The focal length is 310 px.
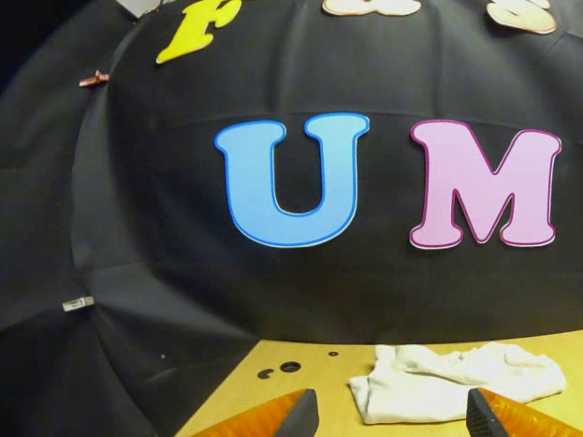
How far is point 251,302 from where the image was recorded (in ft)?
2.455

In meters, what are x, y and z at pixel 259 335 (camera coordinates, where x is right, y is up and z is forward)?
(-0.107, -0.359, 0.783)

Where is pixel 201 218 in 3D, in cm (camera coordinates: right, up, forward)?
(-23.1, 0.6, 74.3)

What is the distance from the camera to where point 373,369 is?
580mm

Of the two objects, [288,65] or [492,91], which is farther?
[288,65]

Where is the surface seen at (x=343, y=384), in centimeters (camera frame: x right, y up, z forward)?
(8.8, -39.8, 54.4)

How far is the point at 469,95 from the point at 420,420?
766mm

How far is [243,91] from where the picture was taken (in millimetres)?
691

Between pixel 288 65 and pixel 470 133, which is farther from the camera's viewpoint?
pixel 288 65

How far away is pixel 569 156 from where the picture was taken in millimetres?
469

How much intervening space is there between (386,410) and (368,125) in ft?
2.104

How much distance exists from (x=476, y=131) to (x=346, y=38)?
0.417 metres

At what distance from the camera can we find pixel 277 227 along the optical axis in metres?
0.674

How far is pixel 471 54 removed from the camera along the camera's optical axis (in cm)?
53.6

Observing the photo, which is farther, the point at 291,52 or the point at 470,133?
the point at 291,52

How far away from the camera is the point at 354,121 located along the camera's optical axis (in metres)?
0.619

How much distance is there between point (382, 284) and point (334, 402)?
1.035ft

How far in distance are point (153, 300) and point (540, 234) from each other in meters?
1.030

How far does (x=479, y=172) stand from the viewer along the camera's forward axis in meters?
0.536

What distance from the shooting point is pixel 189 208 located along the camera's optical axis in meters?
0.750

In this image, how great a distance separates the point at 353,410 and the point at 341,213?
45.4 centimetres
